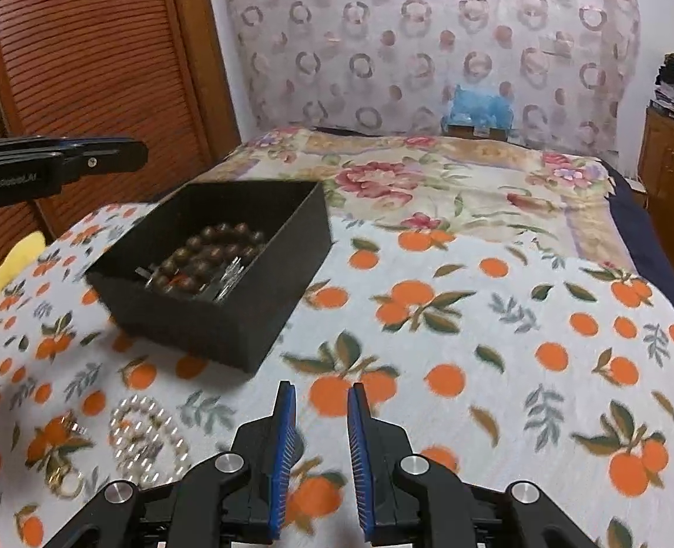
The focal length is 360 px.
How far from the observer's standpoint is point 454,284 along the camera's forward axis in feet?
0.764

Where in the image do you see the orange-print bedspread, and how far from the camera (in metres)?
(500, 356), 0.184 metres

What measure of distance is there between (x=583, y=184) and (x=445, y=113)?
107.2cm

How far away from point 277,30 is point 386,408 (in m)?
2.263

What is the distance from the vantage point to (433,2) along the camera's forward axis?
1.450 metres

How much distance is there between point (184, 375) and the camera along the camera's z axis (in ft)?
0.653

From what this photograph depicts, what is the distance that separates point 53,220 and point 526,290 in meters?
1.058

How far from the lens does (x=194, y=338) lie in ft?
0.629

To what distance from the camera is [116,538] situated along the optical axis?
1.74 inches

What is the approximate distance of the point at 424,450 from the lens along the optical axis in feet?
0.489

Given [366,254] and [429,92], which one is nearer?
[366,254]

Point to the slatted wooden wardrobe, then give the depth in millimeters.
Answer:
(77,56), 700 millimeters

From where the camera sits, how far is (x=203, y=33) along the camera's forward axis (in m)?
1.664

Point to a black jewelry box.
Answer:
(230, 286)

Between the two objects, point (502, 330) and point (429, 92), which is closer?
point (502, 330)

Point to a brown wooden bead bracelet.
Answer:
(212,253)

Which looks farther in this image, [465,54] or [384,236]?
[465,54]

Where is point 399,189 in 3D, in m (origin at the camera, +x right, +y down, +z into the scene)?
(0.176, -0.241, 0.998)

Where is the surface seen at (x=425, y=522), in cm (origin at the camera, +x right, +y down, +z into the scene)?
(1.9, 4.9, 5.9)

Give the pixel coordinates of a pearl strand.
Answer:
(147, 441)

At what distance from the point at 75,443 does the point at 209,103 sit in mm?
1460

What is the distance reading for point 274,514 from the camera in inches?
2.52
